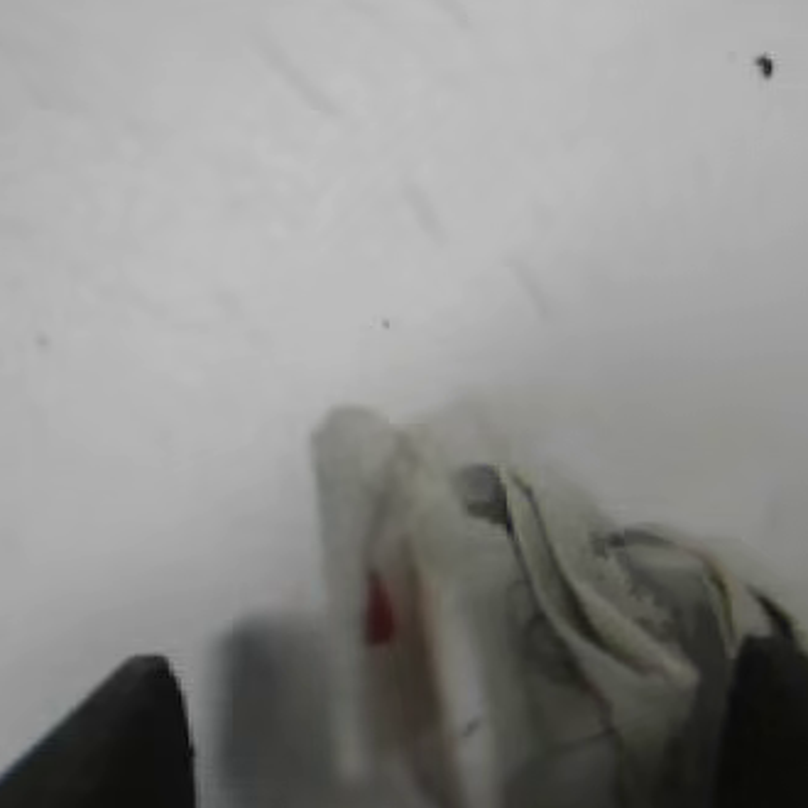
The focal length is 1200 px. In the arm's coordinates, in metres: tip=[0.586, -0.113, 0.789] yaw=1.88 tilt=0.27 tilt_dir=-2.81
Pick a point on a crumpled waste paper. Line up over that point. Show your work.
Crumpled waste paper: pixel (542, 689)
Spot straight below the gripper: (463, 748)
Gap right in the image ≈ 0.008 m
Gap up in the image ≈ 0.007 m
Image right, in the arm's axes = (cos(yaw), sin(yaw)) = (cos(1.88), sin(1.88)) = (-0.304, 0.953)
Image up, in the arm's axes = (-sin(yaw), cos(yaw)) = (-0.953, -0.304)
Move = gap right × image right + gap up × image up = 0.008 × (-0.304, 0.953) + 0.007 × (-0.953, -0.304) = (-0.009, 0.005) m
Goal = tip + move = (0.586, -0.113) + (-0.009, 0.005) = (0.577, -0.108) m
Distance to move = √((-0.009)² + 0.005²) = 0.010 m
Already lined up (within 0.02 m)? 0.010 < 0.02, so yes
